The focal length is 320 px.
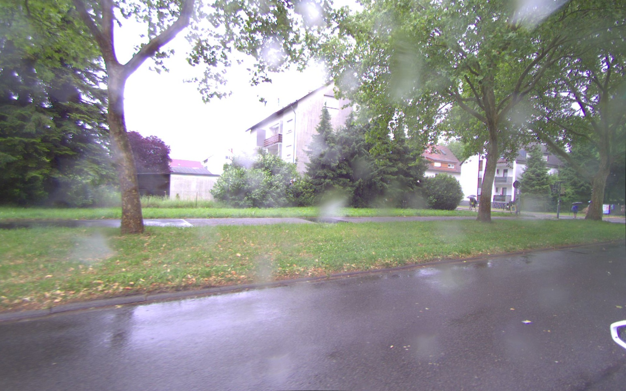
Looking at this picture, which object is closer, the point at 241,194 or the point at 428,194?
the point at 241,194

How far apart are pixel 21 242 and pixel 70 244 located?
37.1 inches

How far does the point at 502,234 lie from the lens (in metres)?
11.6

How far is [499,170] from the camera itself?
52.1 metres

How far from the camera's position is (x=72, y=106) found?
1740cm

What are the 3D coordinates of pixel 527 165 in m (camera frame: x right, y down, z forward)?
(30.10, -4.44, 45.65)

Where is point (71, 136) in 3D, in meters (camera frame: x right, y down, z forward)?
(-14.69, -3.55, 19.30)

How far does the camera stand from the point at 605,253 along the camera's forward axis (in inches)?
367

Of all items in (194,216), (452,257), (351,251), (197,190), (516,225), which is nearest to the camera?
(351,251)

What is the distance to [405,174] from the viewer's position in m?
34.5

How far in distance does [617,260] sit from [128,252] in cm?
1160

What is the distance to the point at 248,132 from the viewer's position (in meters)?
50.7

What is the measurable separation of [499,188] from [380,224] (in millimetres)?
48177

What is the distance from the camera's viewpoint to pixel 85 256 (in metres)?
5.81

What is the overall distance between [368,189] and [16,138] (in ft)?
83.0

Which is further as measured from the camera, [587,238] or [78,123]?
[78,123]

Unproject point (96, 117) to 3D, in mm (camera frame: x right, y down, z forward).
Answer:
(-13227, -4639, 19350)

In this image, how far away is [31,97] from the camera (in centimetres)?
1824

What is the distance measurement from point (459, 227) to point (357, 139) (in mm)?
19693

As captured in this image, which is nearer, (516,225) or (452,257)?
(452,257)

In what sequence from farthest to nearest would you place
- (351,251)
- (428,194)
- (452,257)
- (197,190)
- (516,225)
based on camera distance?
(428,194) > (197,190) > (516,225) > (452,257) > (351,251)

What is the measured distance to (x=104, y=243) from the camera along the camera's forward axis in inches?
266

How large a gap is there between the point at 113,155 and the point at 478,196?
1543 cm
